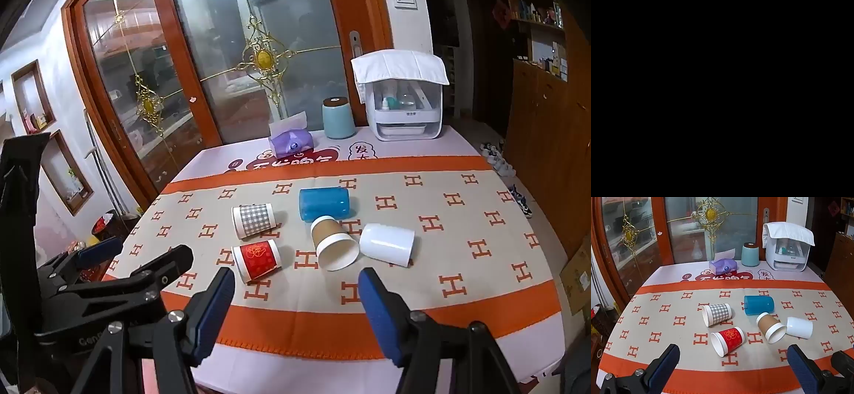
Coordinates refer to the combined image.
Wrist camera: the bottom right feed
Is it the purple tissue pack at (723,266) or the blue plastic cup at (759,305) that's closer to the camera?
blue plastic cup
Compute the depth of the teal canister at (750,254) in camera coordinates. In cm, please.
70.0
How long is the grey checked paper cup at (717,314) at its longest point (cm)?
10.2
